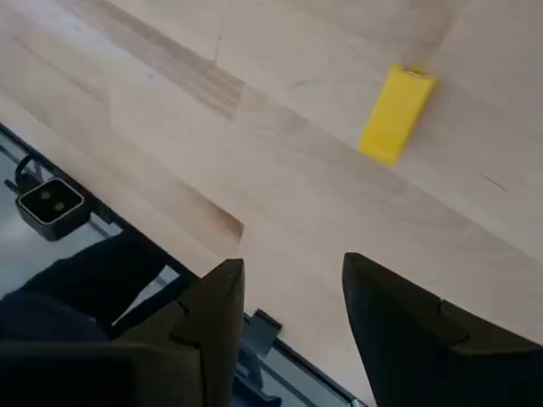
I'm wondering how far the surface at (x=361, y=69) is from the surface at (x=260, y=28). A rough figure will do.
In the real scene, the surface at (x=260, y=28) and the surface at (x=361, y=69) are separated by 2 inches, point to point.
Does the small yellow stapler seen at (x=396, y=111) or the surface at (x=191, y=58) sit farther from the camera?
Depth comparison of the small yellow stapler seen at (x=396, y=111) and the surface at (x=191, y=58): the farther is the surface at (x=191, y=58).
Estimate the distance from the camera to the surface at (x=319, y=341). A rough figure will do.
Relative to the camera, the surface at (x=319, y=341) sits at a depth of 11 inches.
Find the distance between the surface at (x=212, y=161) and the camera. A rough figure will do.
Relative to the camera, the surface at (x=212, y=161) sits at a depth of 10 inches.
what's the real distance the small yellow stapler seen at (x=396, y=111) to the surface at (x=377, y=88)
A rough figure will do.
Measured in 3D, the distance from the small yellow stapler seen at (x=396, y=111) to the surface at (x=377, y=88) is 1 inch.
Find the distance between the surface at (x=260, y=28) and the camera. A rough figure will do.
The distance between the lens and the surface at (x=260, y=28) is 7 inches.
